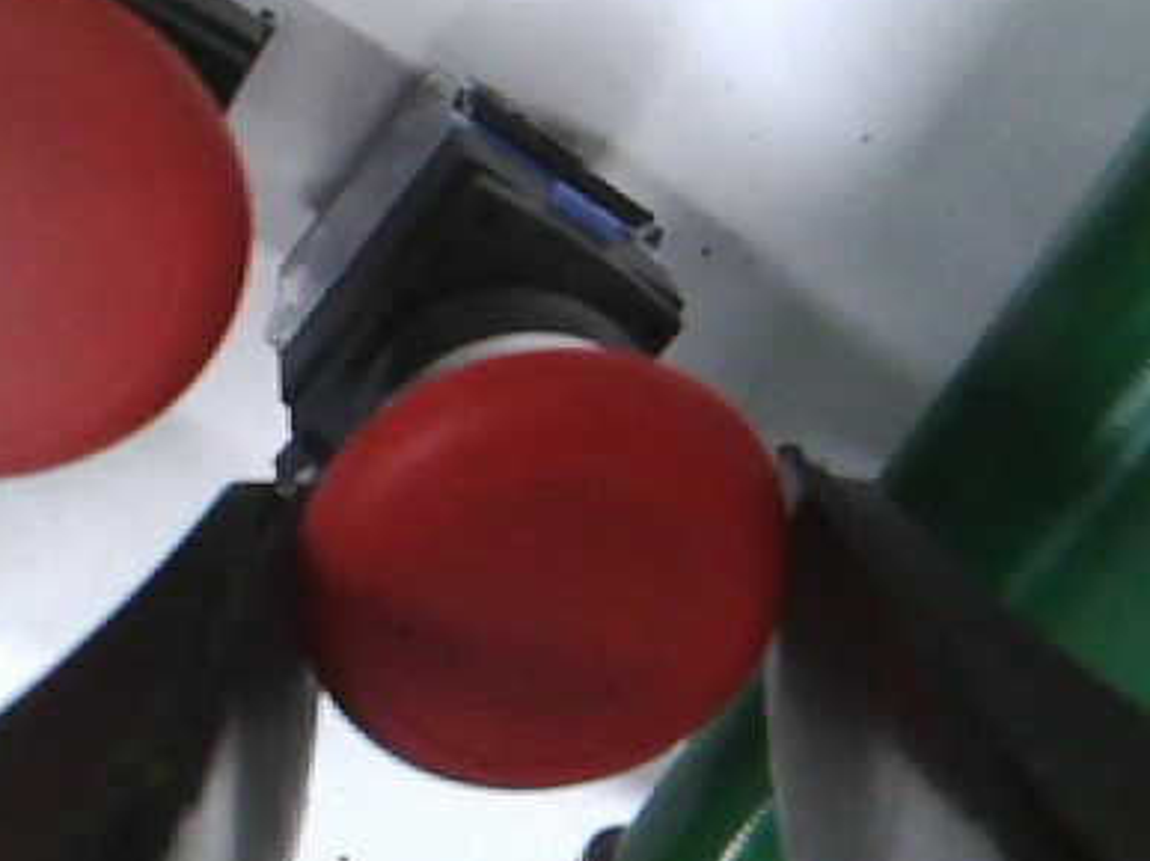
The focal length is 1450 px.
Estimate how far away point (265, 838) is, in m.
0.10
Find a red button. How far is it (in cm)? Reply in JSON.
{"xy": [545, 541], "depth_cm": 11.2}
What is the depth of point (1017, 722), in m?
0.08
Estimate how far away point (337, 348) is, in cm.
14.5
